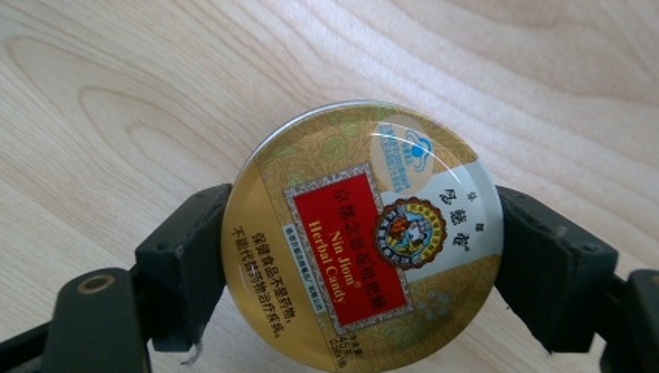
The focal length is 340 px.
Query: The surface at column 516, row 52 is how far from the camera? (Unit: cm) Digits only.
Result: 12.1
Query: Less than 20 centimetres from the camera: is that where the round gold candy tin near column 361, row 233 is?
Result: yes
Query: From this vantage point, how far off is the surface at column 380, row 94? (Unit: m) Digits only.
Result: 0.123
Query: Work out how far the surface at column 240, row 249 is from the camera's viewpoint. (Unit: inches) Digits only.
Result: 3.1
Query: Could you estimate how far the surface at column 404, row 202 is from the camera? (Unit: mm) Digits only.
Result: 77
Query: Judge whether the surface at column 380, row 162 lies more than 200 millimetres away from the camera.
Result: no
